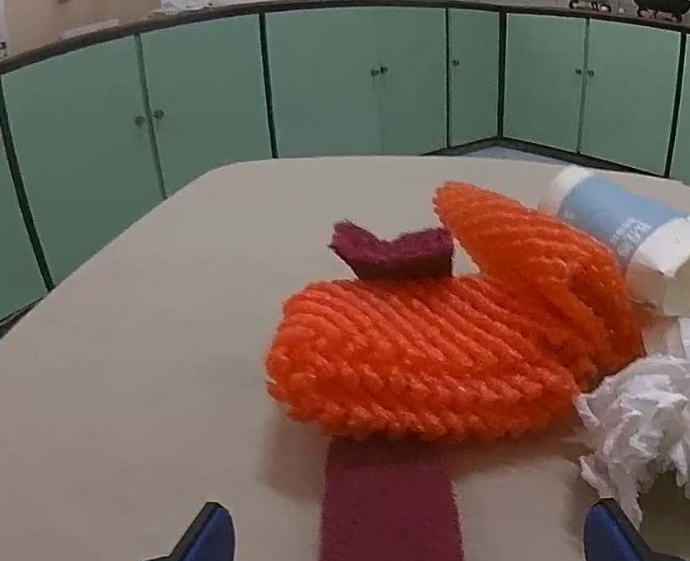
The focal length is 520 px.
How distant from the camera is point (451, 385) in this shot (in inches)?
6.45

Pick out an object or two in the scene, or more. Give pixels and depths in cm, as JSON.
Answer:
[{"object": "orange knitted cloth", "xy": [443, 348], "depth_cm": 17.1}]

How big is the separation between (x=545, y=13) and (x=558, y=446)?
98.42 inches

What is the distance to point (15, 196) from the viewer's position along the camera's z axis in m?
1.25

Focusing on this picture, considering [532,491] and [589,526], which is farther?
[532,491]

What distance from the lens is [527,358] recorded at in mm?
170

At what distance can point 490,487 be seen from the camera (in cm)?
15.9

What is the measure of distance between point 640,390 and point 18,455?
252 millimetres

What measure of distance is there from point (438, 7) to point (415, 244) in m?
2.20

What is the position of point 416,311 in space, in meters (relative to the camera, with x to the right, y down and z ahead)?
(0.026, 0.011, 0.188)

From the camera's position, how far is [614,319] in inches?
6.66

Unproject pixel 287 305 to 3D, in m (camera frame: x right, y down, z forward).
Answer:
(-0.022, 0.009, 0.193)

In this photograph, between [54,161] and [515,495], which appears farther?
[54,161]

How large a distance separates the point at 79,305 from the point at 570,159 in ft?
7.95

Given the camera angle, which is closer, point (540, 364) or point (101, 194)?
point (540, 364)

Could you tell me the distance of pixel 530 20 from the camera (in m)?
2.16

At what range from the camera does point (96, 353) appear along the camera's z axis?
260mm

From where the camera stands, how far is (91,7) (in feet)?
4.44
